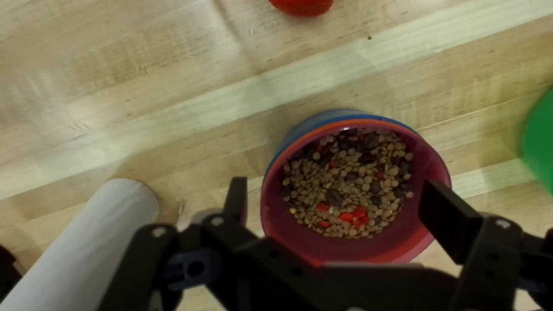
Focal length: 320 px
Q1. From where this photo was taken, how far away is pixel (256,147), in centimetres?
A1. Roughly 25.0 centimetres from the viewpoint.

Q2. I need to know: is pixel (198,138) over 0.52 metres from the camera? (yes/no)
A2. no

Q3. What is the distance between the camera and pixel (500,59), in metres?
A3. Looks like 0.221 metres.

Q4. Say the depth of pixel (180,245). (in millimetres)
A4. The camera is 107 millimetres from pixel (180,245).

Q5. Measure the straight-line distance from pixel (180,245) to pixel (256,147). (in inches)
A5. Estimated: 5.8 inches.

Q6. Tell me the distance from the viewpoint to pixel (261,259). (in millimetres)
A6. It's roughly 87 millimetres from the lens.

